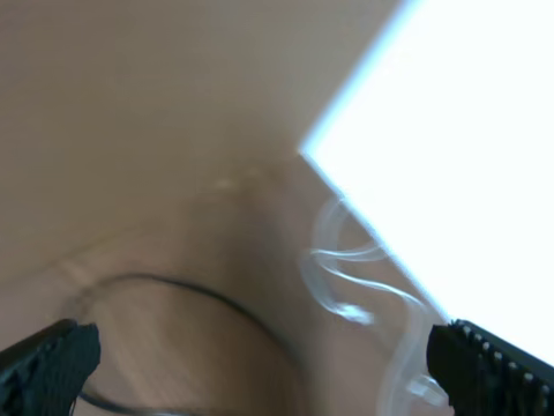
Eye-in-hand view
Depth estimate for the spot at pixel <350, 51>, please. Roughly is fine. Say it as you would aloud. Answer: three hundred ninety-nine millimetres
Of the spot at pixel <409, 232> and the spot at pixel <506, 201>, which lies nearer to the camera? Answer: the spot at pixel <506, 201>
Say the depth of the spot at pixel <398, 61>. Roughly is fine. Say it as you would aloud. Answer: four hundred twenty-three millimetres
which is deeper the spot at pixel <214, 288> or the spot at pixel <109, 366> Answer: the spot at pixel <214, 288>
